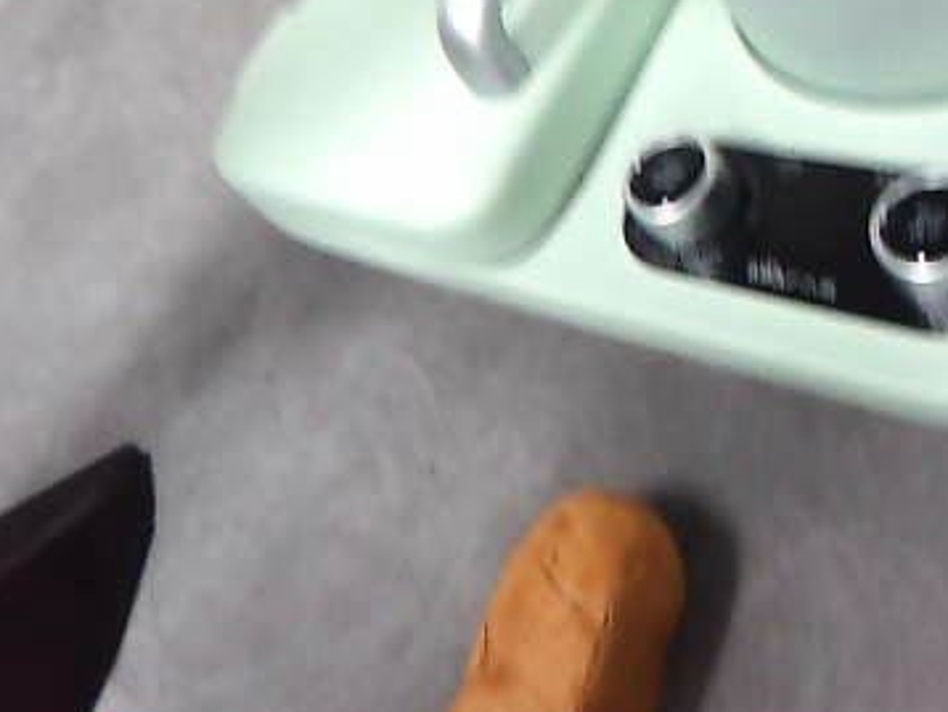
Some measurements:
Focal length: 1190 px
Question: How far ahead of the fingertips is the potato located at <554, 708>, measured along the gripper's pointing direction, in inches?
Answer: Approx. 6.0in

